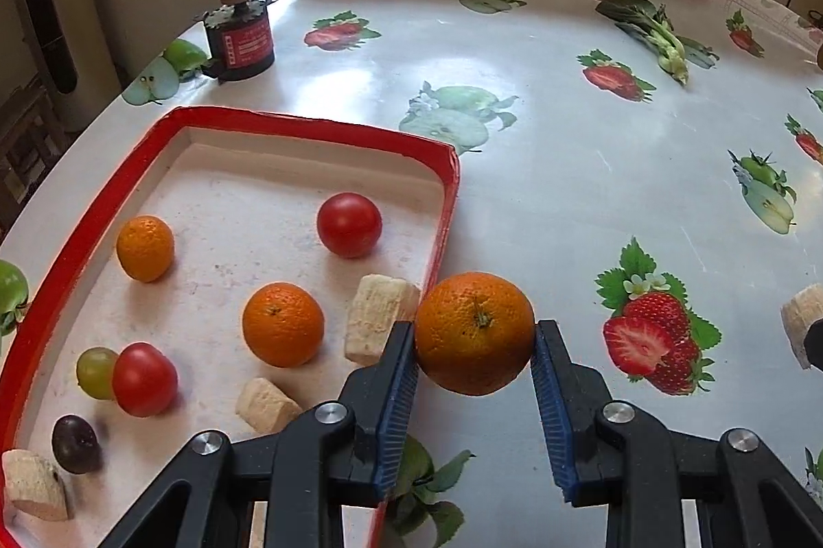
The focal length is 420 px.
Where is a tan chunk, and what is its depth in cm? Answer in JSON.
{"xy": [385, 301], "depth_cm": 17.1}
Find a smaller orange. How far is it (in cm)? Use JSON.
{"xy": [282, 317], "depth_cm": 15.4}
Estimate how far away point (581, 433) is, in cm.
7.6
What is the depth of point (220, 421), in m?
0.147
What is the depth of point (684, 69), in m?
0.385
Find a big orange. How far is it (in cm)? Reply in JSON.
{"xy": [473, 326], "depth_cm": 10.9}
